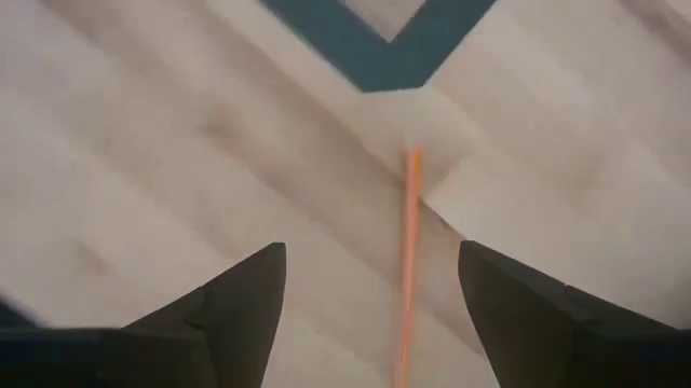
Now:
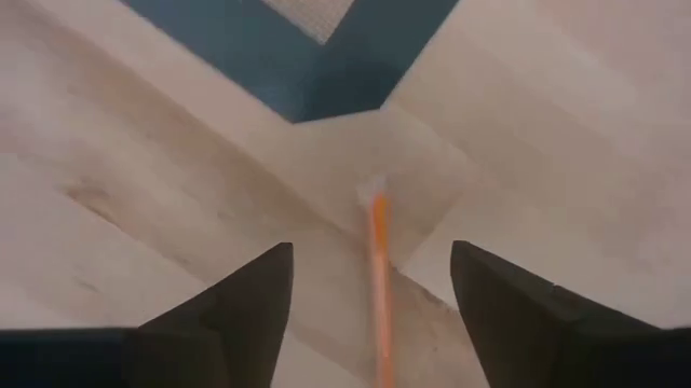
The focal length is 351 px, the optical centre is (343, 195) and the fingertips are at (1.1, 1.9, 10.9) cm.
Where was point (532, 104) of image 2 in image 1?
[523, 93]
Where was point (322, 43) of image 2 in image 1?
[388, 42]
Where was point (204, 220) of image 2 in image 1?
[294, 154]
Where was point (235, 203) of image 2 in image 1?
[317, 145]
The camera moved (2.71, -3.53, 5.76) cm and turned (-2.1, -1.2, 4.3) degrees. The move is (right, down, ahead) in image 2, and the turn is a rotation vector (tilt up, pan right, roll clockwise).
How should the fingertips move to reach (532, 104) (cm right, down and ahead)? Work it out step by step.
Match in image 1: (523, 93)
Lens distortion: small
With the camera's turn undone = (523, 93) rotated by (2.1, 1.2, -4.3) degrees = (526, 64)
Parallax in y = 64 - 104 = -40 px
Pixels from centre = 64 - 195 = -131 px
Depth = (focal length * move down - pixels from centre * move ahead) / parallax = (351 * (-3.53) - (-131) * 5.76) / (-40) = (-1239.03 - (-754.56)) / (-40) = -484.47 / (-40) = 12.1 cm
Right of the camera = (x - centre x) * depth / focal length = (532 - 343) * 12.1 / 351 = 6.5 cm
Down from the camera = (y - centre y) * depth / focal length = (104 - 195) * 12.1 / 351 = -3.1 cm
From the fingertips = (right, down, depth) - fingertips = (6.5, -3.1, 12.1) - (1.1, 1.9, 10.9) = (5.4, -5.0, 1.2) cm
Would closing now pinch that exact spot? no
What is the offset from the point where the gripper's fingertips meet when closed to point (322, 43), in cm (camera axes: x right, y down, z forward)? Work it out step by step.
Match in image 1: (388, 42)
Lens distortion: small
With the camera's turn undone = (388, 42) rotated by (2.1, 1.2, -4.3) degrees = (384, 23)
Parallax in x = 384 - 322 = 62 px
Pixels from centre = 384 - 343 = 41 px
Depth = (focal length * move right - pixels from centre * move ahead) / parallax = (351 * 2.71 - 41 * 5.76) / 62 = (951.21 - 236.16) / 62 = 715.05 / 62 = 11.5 cm
Right of the camera = (x - centre x) * depth / focal length = (322 - 343) * 11.5 / 351 = -0.7 cm
Down from the camera = (y - centre y) * depth / focal length = (43 - 195) * 11.5 / 351 = -5.0 cm
From the fingertips = (right, down, depth) - fingertips = (-0.7, -5.0, 11.5) - (1.1, 1.9, 10.9) = (-1.8, -6.9, 0.6) cm
Would closing now pinch that exact spot? no
